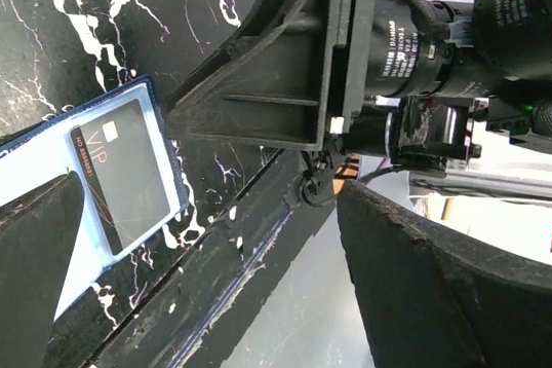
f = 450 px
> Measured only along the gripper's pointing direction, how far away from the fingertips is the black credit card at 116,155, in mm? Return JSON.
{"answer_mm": 78}
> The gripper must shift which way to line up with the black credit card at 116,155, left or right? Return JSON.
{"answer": "left"}
